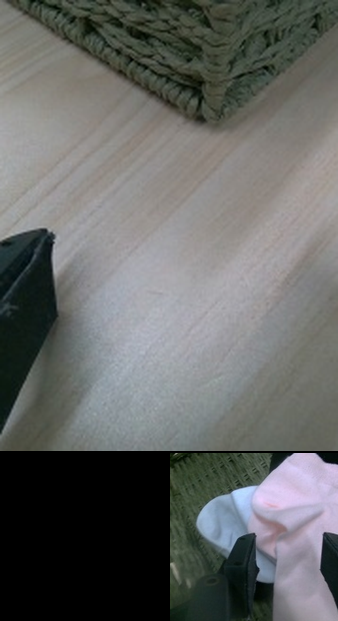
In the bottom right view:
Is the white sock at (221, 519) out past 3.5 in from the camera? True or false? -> True.
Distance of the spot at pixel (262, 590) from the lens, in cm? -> Around 18.3 cm.
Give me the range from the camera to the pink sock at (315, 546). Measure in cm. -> Around 13.8 cm.
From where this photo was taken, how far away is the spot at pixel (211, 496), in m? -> Estimated at 0.207 m.
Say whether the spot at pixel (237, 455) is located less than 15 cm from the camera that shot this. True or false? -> False.
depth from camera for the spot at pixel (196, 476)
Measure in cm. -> About 21.4 cm from the camera.
